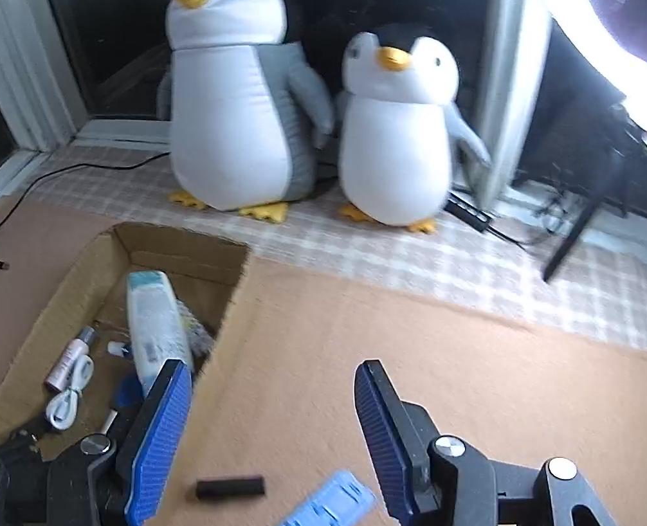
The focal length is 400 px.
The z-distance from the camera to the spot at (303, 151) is 42 centimetres.
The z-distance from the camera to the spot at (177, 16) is 32 centimetres.
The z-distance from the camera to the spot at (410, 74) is 31 centimetres.
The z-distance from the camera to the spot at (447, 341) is 35 centimetres.
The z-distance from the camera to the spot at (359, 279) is 40 centimetres.
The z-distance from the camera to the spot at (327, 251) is 42 centimetres.
